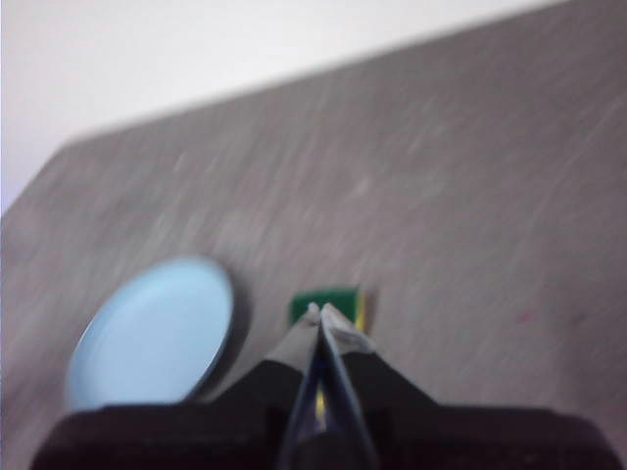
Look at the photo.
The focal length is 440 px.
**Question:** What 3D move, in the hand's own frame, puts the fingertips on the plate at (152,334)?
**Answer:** Left: 7.4 inches, down: 8.4 inches and forward: 12.1 inches.

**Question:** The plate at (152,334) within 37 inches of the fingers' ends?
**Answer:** Yep.

